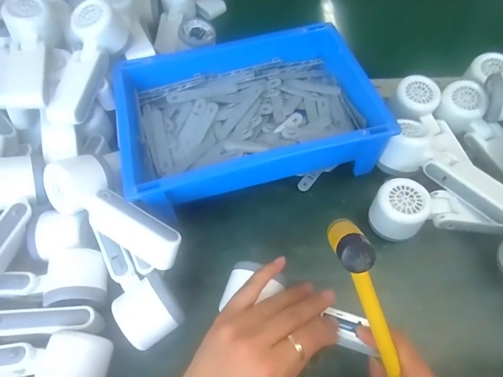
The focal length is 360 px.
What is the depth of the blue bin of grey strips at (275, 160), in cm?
47.9
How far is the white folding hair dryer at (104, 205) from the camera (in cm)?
37.0
